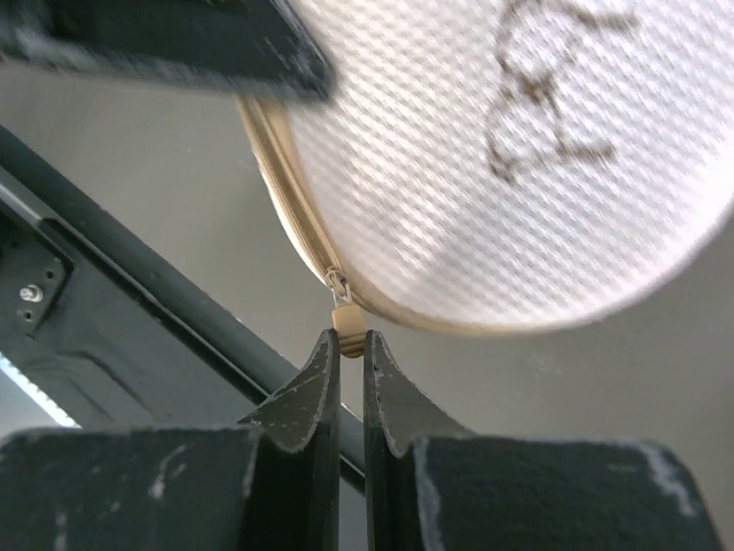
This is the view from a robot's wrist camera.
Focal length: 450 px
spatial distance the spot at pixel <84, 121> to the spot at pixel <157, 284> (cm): 13.2
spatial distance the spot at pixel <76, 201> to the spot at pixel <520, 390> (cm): 35.1
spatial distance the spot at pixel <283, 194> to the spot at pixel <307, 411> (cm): 7.5
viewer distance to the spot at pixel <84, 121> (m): 0.331
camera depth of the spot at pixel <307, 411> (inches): 3.3
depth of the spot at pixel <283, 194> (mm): 138
